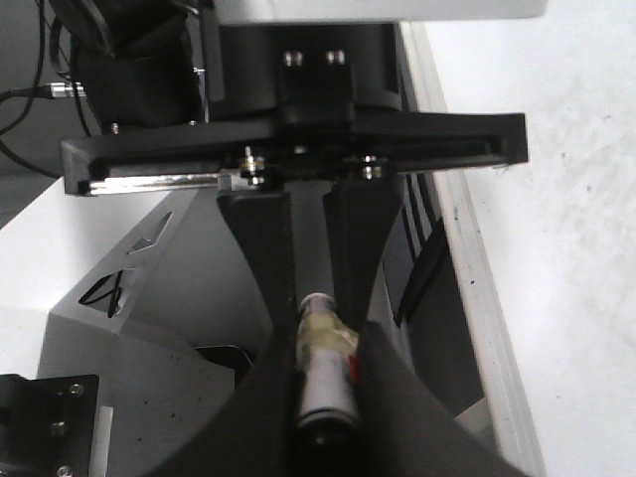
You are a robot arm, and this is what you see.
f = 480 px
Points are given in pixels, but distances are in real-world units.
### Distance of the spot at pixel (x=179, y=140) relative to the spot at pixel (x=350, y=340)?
Roughly 3.4 in in a straight line.

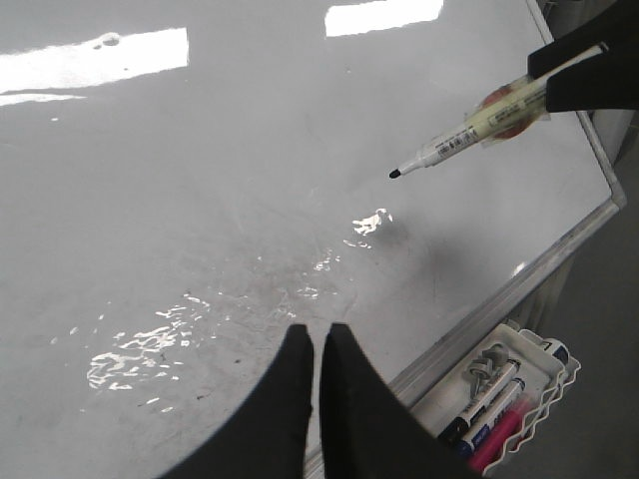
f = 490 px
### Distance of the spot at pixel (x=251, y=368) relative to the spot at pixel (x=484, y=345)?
Roughly 15.6 in in a straight line.

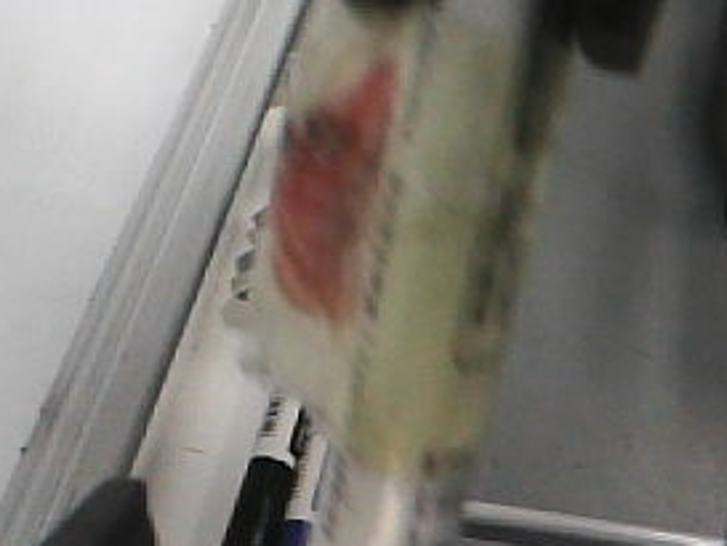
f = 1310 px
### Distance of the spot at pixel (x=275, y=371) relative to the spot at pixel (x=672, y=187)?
Roughly 53.7 in in a straight line.

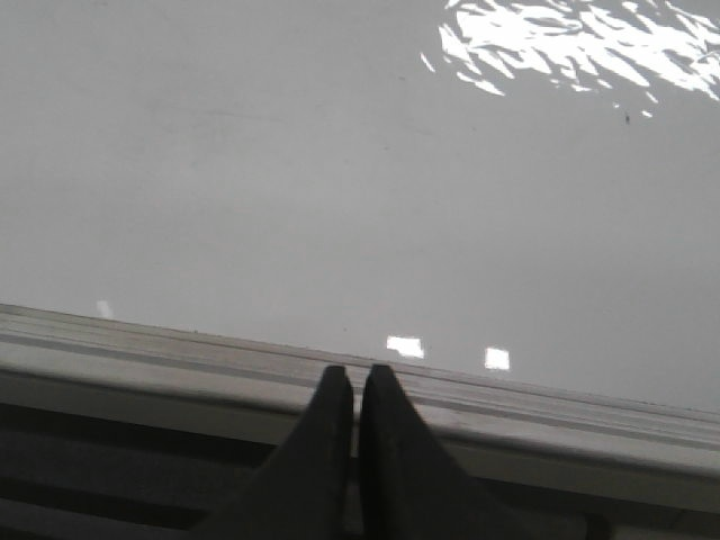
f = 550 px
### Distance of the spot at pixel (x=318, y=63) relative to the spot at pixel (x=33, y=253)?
Roughly 4.4 in in a straight line.

